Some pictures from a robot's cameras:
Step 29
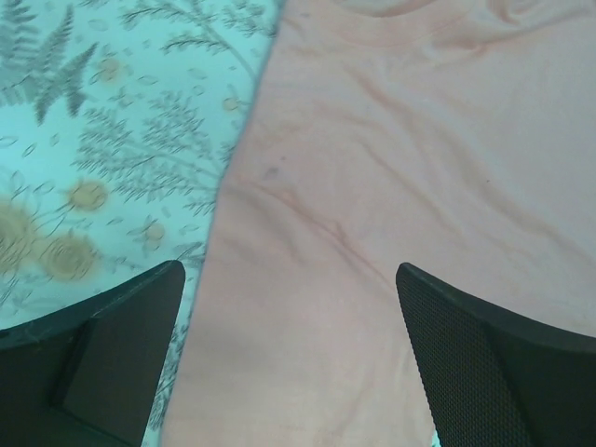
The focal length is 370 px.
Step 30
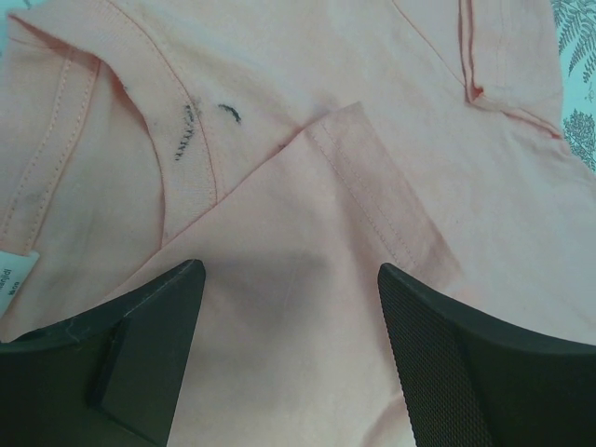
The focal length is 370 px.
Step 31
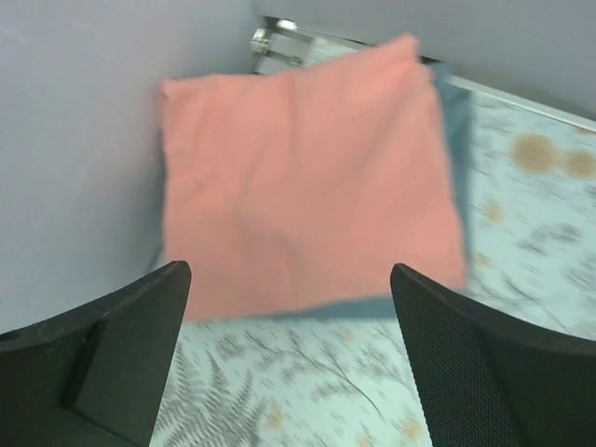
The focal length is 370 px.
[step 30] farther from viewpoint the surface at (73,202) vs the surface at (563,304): The surface at (563,304).
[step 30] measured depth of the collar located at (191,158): 0.147m.
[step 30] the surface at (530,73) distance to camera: 0.239m.
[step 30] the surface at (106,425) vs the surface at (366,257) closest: The surface at (106,425).
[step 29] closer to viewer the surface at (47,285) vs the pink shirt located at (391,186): The surface at (47,285).
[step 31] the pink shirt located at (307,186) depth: 0.297m.
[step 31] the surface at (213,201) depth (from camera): 0.313m.
